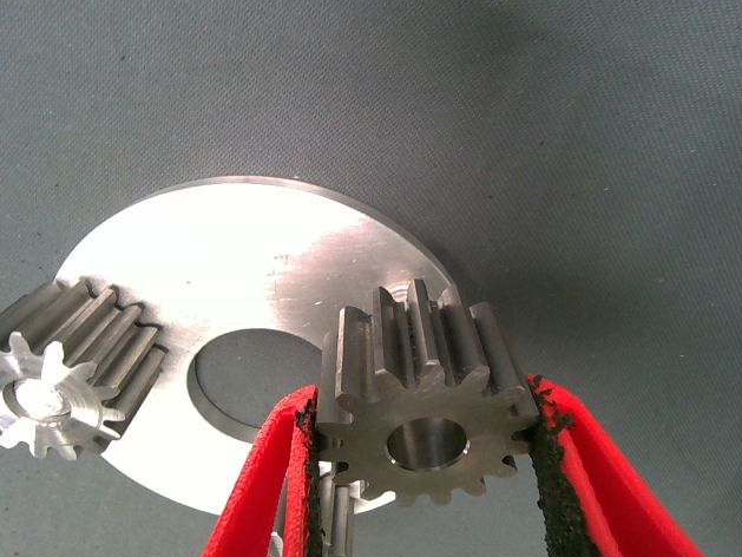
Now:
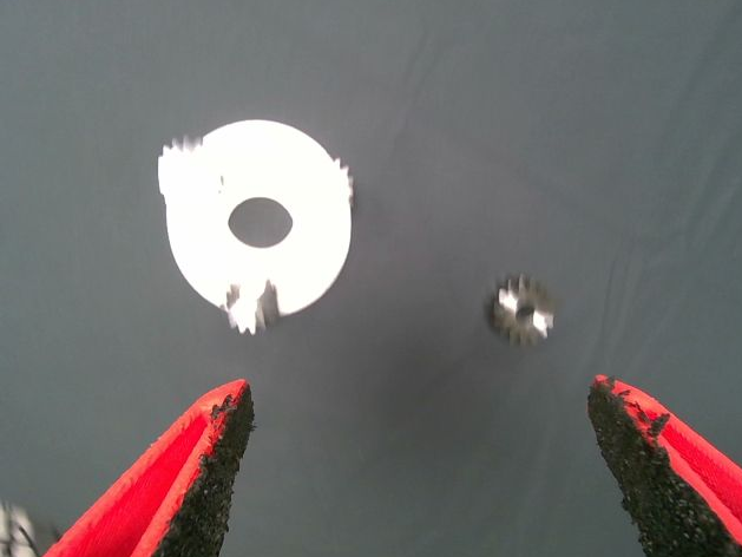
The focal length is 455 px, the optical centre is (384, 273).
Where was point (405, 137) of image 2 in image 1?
[598, 118]
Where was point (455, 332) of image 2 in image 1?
[694, 493]
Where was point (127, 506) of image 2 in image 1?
on the gripper
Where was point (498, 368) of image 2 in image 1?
out of view
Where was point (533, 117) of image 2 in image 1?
out of view
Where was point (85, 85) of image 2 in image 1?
out of view
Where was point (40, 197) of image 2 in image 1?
out of view
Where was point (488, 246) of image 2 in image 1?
out of view
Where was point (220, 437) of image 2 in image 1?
on the gripper
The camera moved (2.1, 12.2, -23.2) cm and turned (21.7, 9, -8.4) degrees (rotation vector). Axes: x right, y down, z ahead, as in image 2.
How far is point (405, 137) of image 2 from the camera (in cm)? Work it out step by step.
Same point in image 1: (598, 118)
Lens distortion: small
Without the rotation = (598, 118) rotated by (-21.7, -9, 8.4) degrees = (515, 324)
Parallax in y = 324 − 137 = 187 px
Pixels from centre = 324 − 273 = 51 px
Depth = (focal length × move down − pixels from centre × move ahead) / parallax = (455 × 12.2 − 51 × (-23.2)) / 187 = (5551 − (-1183.2)) / 187 = 6734.2 / 187 = 36.0 cm
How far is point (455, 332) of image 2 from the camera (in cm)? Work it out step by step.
Same point in image 1: (694, 493)
Lens distortion: small
Without the rotation = (694, 493) rotated by (-21.7, -9, 8.4) degrees = (624, 782)
Parallax in y = 782 − 332 = 450 px
Pixels from centre = 782 − 273 = 509 px
Depth = (focal length × move down − pixels from centre × move ahead) / parallax = (455 × 12.2 − 509 × (-23.2)) / 450 = (5551 − (-11808.8)) / 450 = 17359.8 / 450 = 38.6 cm
